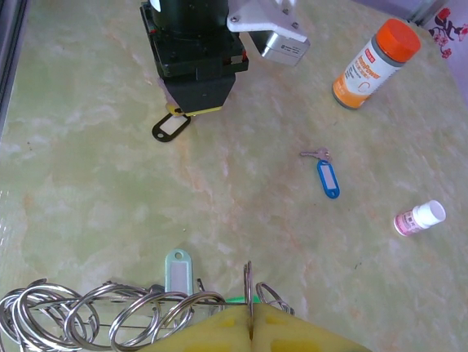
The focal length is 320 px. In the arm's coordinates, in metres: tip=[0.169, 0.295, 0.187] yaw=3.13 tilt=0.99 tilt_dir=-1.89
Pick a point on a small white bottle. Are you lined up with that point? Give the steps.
Small white bottle: at (427, 214)
Going straight down, the gripper lands at: (154, 349)
Error right in the picture ≈ 0.273 m
Error up in the picture ≈ 0.131 m
Picture right, in the arm's axes = (cos(yaw), sin(yaw)) = (cos(3.13), sin(3.13)) = (-1.000, 0.012)
Picture up, in the arm's axes = (-sin(yaw), cos(yaw)) = (-0.012, -1.000)
Move = error right · picture right + error up · picture up = 0.273 · (-1.000, 0.012) + 0.131 · (-0.012, -1.000) = (-0.275, -0.128) m
Target = tip + move = (0.169, 0.295) + (-0.275, -0.128) = (-0.106, 0.167) m
Distance to move = √((-0.275)² + (-0.128)²) = 0.303 m
Lined up (within 0.02 m)? 0.303 ≥ 0.02, so no
